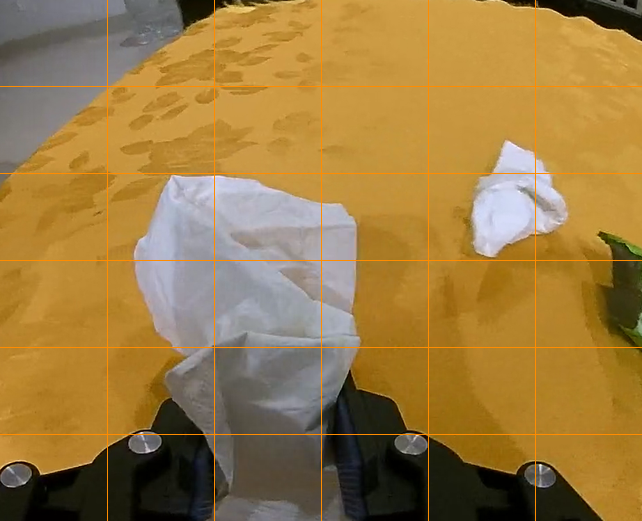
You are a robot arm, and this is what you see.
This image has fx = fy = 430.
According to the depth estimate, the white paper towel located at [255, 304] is 0.10 m from the camera.
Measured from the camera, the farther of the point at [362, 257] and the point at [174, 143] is the point at [174, 143].
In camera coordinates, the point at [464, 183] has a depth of 0.21 m.
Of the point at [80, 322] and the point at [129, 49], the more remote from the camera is the point at [129, 49].
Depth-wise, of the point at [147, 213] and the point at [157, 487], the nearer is the point at [157, 487].
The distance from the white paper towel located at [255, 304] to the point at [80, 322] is 0.10 m.
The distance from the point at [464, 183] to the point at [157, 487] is 0.19 m.
